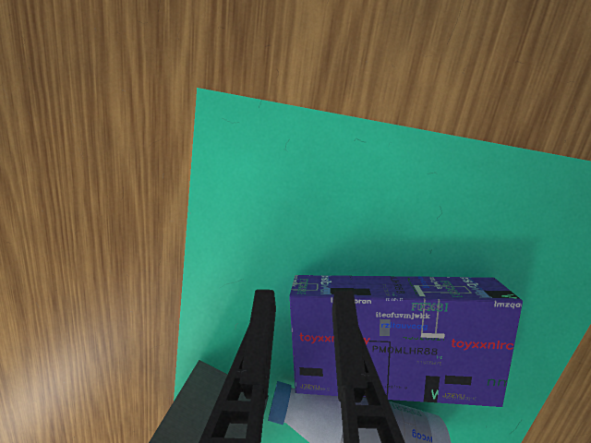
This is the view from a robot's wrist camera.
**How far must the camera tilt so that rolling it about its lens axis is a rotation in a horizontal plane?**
17°.

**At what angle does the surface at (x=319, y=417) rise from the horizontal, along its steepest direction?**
46°.

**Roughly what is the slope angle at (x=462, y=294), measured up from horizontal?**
89°.

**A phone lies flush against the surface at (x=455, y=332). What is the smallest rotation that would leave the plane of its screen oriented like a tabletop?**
0°.

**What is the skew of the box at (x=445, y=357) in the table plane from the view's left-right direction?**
3°.

